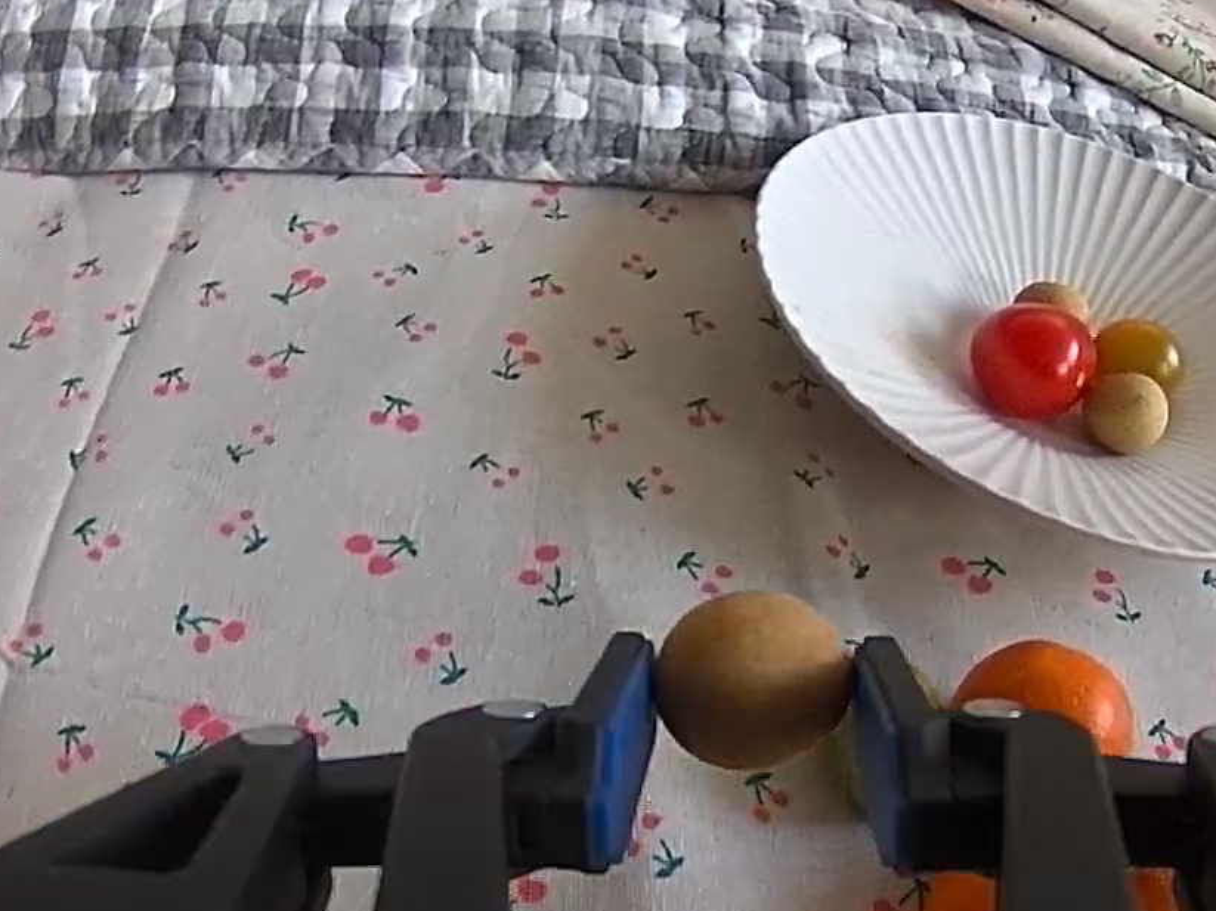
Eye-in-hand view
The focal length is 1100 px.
### Find the true width of the red tomato.
Probably around 3.8 centimetres.

### Along the viewing direction, how far away is the cherry-print cloth at (2, 492)?
Its depth is about 24.1 centimetres.

### Of the red tomato and the white ribbed plate, which one is farther from the camera?
Probably the white ribbed plate.

